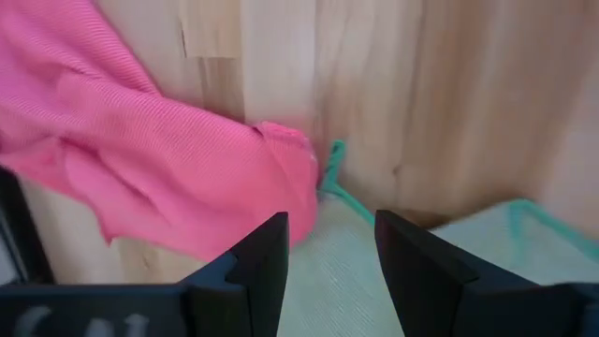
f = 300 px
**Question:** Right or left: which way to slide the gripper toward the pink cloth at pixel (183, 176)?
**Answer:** Left.

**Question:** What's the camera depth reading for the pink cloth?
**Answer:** Roughly 0.202 m.

